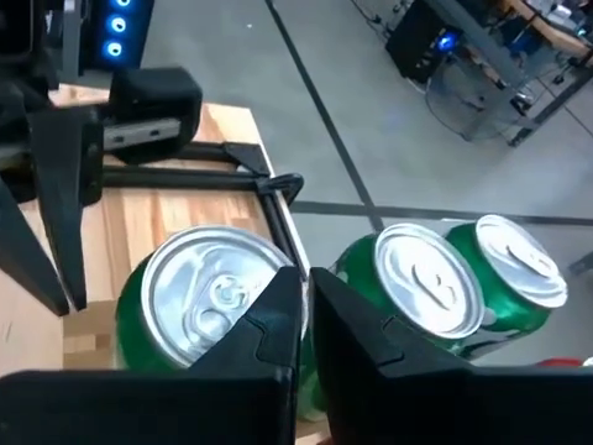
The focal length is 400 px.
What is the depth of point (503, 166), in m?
2.857
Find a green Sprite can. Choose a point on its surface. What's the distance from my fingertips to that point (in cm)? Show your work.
Where the fingertips would meet: at (312, 287), depth ≈ 10.9 cm
Green Sprite can: at (404, 267), depth ≈ 16.7 cm
Forward = object depth - fingertip depth = 16.7 - 10.9 = 5.8 cm
Right of the fingertips ≈ 4.4 cm
Down from the fingertips ≈ 0.2 cm
Straight-line distance = √(forward² + right² + down²) = √(5.8² + 4.4² + 0.2²) = 7.3 cm
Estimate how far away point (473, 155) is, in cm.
279.3
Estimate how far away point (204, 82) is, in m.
2.141
